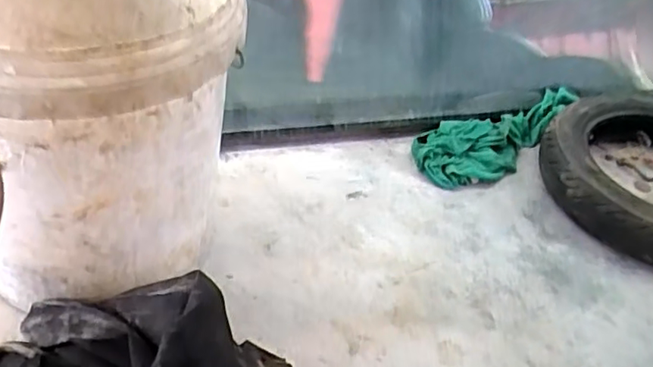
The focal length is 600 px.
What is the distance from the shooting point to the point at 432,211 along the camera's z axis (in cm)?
87.2

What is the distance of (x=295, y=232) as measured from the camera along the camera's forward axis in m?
0.823

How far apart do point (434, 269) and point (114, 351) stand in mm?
409

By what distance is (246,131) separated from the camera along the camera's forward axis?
927 mm

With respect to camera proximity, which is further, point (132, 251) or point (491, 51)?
point (491, 51)

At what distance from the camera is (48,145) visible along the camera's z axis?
0.489 metres

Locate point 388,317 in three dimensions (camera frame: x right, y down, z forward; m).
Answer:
(0.075, 0.163, 0.735)

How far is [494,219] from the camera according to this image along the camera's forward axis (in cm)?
86.7

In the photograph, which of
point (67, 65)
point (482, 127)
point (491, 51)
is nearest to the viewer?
point (67, 65)

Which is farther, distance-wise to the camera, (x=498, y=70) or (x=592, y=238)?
(x=498, y=70)

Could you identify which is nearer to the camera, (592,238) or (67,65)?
(67,65)

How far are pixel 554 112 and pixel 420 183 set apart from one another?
297 mm

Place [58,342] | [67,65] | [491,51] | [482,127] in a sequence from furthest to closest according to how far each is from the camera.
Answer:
[491,51]
[482,127]
[58,342]
[67,65]

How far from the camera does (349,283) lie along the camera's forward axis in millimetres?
760

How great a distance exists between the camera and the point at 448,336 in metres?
0.718

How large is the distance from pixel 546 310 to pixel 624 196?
0.211m

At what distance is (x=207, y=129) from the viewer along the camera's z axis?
59.3 centimetres

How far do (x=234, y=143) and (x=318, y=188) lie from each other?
6.24 inches

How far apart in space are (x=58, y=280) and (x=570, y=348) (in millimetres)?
576

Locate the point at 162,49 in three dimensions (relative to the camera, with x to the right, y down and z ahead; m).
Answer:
(-0.127, -0.104, 0.469)

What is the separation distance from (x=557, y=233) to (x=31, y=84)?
70.6cm

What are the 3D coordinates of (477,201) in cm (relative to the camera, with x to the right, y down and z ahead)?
(22.5, 2.6, 89.8)

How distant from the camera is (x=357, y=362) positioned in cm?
67.8
